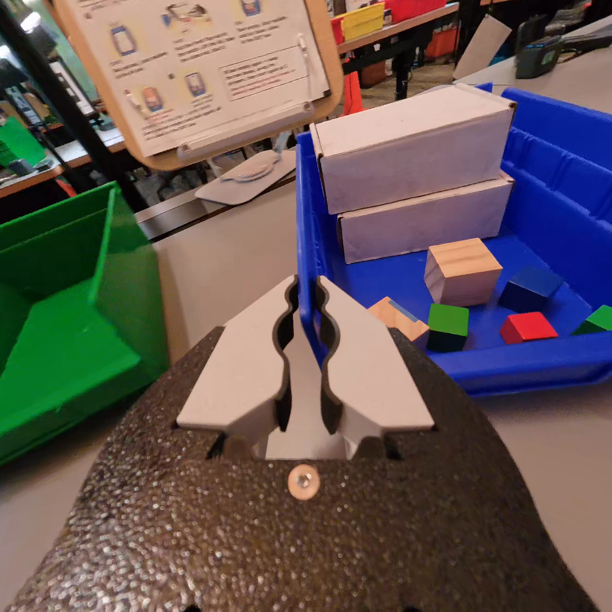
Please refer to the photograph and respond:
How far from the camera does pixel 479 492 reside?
0.171 ft

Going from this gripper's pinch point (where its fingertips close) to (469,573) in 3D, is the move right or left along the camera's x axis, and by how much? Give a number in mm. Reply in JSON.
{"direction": "right", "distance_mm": 25}

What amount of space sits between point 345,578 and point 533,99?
33.7 cm

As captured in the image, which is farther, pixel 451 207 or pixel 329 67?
pixel 329 67

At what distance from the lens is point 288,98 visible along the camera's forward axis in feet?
1.266

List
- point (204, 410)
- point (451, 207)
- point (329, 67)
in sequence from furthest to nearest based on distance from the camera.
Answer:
point (329, 67) > point (451, 207) > point (204, 410)

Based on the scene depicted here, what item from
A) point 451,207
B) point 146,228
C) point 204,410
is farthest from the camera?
point 146,228

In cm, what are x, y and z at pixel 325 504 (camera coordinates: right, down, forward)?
(0.4, 3.6, 4.7)

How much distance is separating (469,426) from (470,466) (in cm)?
1.0

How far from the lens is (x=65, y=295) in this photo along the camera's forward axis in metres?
0.373

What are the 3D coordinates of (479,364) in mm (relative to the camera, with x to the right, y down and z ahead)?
(87, 29, 129)

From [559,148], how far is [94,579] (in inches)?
12.78

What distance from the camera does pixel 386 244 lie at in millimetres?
260

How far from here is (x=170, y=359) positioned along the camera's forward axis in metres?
0.251

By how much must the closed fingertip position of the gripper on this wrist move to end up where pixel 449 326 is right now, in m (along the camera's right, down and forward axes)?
(0.099, 0.029, 0.024)

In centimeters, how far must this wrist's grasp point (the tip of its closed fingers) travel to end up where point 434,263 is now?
11.7

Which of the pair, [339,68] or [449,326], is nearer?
[449,326]

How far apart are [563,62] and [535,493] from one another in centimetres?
92.7

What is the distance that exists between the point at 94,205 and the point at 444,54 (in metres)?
5.982

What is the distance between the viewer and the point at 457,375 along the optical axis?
0.426 feet

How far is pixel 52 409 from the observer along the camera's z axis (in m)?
0.178

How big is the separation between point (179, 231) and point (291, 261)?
0.797ft

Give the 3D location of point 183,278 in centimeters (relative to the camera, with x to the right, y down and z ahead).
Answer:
(-16.2, -3.6, 33.9)

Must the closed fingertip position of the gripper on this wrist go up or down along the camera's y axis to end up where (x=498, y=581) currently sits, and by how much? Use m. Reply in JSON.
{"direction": "down", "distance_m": 0.056}

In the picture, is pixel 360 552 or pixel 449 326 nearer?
pixel 360 552

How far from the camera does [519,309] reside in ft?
0.646

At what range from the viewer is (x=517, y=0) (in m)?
2.221
